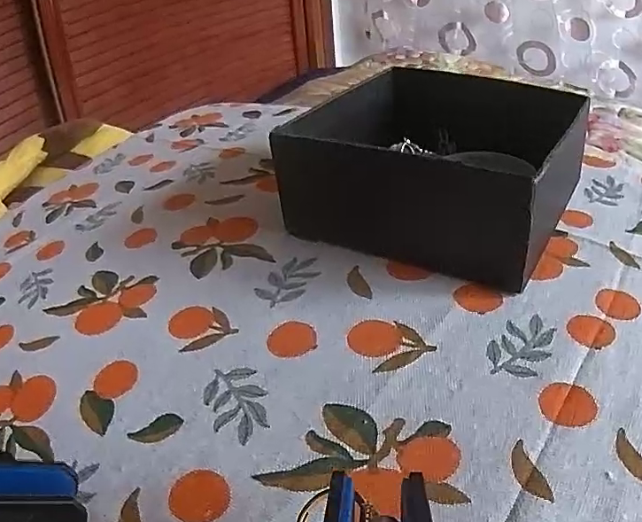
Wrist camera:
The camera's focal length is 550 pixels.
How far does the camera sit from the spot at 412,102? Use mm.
around 331 millimetres
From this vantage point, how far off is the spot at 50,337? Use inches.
around 9.5 inches
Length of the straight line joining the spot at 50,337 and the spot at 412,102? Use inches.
around 9.7 inches
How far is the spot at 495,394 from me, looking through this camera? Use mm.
around 181 millimetres
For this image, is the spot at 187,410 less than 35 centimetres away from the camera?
yep
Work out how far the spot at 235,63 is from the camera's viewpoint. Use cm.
around 121.3 centimetres
